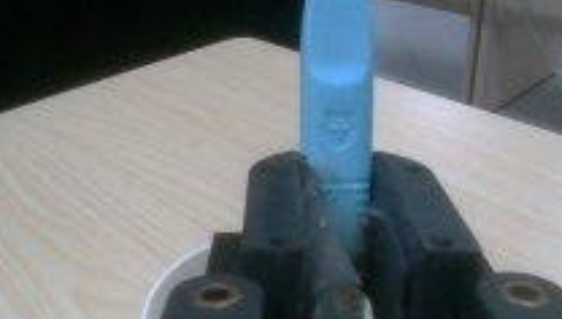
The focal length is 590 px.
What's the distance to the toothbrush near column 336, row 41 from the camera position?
Maybe 9.3 cm.

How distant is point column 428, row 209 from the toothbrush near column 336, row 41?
Best guess: 3.0 cm.

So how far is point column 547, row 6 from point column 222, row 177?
That's roughly 112.7 cm.

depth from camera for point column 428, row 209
8.3 cm or so.

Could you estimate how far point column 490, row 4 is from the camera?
136.1 cm.

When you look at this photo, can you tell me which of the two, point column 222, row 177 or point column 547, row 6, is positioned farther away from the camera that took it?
Point column 547, row 6 is the more distant one.

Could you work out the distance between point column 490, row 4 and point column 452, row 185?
Roughly 110.0 cm.

